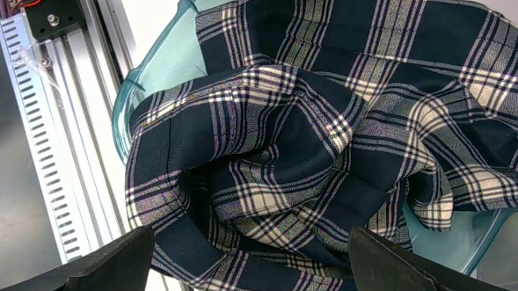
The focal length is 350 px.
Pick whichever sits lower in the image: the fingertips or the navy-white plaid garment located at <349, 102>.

the fingertips

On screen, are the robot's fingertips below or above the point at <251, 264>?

above

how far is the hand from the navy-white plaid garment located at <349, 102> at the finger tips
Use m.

0.142 meters

